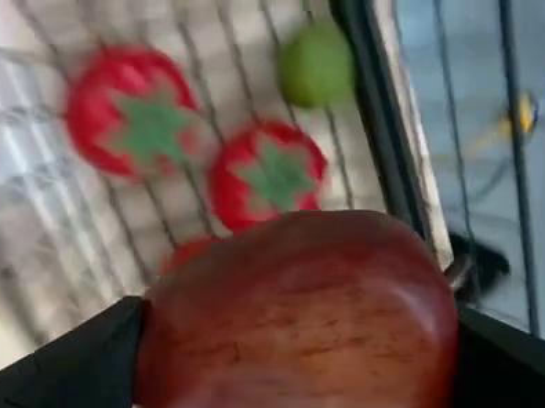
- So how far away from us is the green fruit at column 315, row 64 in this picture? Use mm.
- 252mm
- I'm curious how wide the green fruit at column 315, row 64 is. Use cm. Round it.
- 4cm
